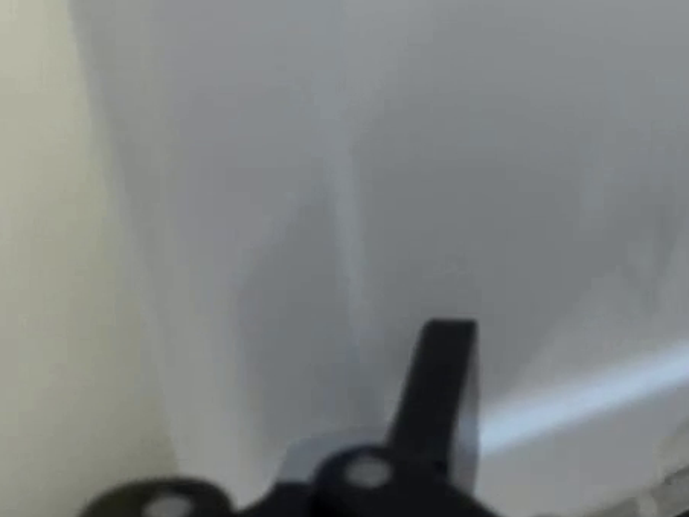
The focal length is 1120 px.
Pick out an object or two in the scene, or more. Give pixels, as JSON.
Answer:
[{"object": "lid", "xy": [676, 14]}]

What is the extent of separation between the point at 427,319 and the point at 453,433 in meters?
0.04

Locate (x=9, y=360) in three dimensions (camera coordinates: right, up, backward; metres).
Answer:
(-0.075, -0.023, -0.278)

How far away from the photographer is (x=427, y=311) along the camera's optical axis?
0.17 metres

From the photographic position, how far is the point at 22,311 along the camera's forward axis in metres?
0.27

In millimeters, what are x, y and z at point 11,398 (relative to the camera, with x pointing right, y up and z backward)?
(-76, -33, -282)

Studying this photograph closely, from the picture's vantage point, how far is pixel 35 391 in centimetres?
28.4

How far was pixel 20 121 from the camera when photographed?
0.25m

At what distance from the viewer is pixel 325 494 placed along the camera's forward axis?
4.50 inches

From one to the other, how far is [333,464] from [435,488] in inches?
0.44

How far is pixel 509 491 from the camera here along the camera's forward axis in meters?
0.18

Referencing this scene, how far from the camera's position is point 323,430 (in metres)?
0.17

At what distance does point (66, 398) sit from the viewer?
28.7cm
